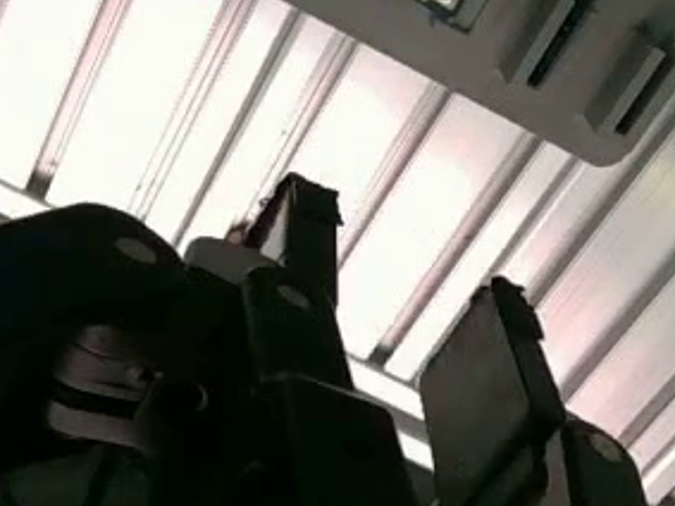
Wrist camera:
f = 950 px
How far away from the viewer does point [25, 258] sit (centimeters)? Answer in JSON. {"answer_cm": 10.3}
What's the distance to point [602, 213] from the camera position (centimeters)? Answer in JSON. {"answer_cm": 37.9}
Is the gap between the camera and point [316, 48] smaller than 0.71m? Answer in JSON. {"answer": true}
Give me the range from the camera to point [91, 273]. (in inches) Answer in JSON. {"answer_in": 4.2}
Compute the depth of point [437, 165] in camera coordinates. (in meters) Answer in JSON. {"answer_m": 0.373}
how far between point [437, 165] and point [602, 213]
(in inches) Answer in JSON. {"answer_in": 2.7}
